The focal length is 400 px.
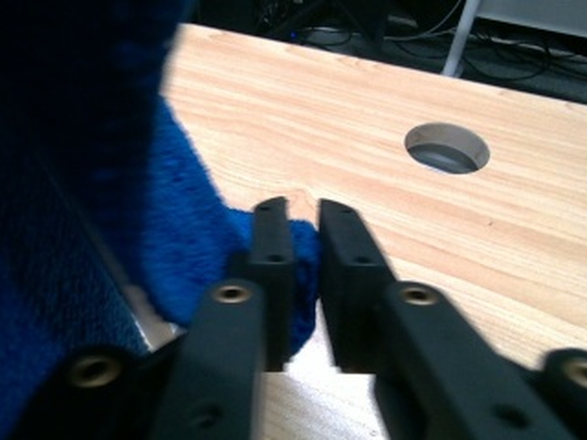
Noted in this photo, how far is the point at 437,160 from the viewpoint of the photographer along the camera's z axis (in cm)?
25.0

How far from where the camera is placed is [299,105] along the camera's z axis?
284mm

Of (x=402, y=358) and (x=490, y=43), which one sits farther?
(x=490, y=43)

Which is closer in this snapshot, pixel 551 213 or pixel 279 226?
pixel 279 226

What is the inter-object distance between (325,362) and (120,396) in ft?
0.399

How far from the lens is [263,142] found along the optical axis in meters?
0.256

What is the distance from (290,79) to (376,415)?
0.795 ft

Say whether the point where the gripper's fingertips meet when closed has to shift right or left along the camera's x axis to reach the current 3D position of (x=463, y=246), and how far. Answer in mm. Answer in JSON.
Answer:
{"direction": "right", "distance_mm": 82}

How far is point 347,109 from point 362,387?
0.190 meters

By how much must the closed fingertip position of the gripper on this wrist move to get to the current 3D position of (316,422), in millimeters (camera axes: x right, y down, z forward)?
(6, 68, 34)

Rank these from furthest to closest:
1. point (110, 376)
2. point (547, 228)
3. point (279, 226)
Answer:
point (547, 228) → point (279, 226) → point (110, 376)

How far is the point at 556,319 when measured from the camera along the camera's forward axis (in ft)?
0.580

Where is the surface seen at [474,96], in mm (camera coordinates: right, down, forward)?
(128, -88, 291)

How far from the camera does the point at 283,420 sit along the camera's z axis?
14.7cm

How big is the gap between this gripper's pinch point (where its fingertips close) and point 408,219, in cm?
11.7

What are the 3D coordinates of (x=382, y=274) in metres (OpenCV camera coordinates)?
(0.017, 0.010, 0.077)

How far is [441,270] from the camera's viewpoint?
193 millimetres

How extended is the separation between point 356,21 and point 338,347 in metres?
1.647

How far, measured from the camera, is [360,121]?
0.272 meters

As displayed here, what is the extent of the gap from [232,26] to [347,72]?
1.318m

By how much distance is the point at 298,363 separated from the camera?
162 millimetres

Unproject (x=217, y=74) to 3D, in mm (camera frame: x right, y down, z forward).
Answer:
(-61, -116, 314)

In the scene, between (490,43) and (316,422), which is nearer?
(316,422)

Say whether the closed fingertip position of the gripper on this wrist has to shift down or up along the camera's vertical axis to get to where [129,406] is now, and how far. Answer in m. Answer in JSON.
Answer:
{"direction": "down", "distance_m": 0.018}

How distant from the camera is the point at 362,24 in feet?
4.816

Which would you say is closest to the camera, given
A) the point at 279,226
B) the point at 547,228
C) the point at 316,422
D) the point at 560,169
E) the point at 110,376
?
the point at 110,376
